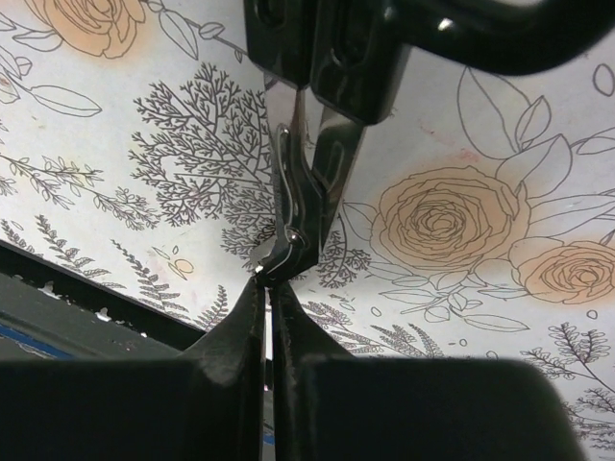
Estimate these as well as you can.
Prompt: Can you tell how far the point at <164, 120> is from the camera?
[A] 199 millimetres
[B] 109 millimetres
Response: [B]

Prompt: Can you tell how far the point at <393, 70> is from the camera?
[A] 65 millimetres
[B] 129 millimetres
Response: [A]

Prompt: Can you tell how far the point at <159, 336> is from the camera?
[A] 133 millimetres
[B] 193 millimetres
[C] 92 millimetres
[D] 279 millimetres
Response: [B]

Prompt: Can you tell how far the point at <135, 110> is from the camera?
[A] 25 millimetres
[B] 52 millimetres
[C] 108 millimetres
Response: [C]

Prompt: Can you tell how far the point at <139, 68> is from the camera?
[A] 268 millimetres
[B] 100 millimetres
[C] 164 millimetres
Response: [B]

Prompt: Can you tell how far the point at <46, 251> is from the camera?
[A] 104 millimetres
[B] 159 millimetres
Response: [B]

